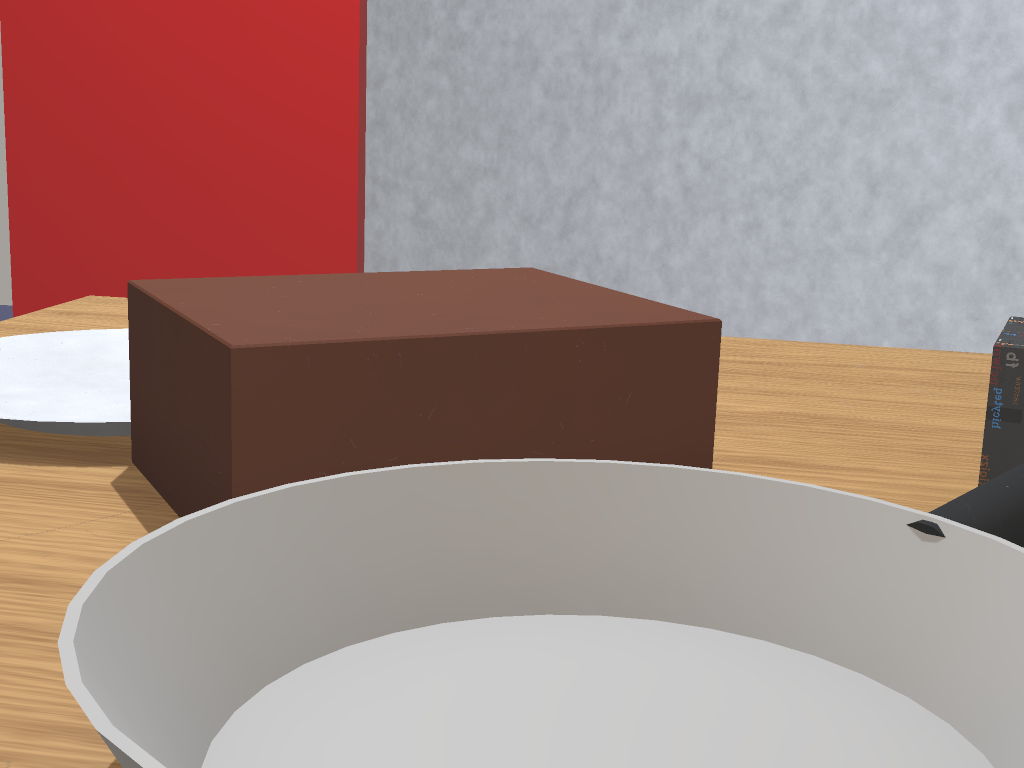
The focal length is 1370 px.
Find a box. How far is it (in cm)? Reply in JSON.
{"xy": [406, 376], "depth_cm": 45.3}
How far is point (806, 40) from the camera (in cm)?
339.9
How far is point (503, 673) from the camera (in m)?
0.368
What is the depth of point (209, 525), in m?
0.361
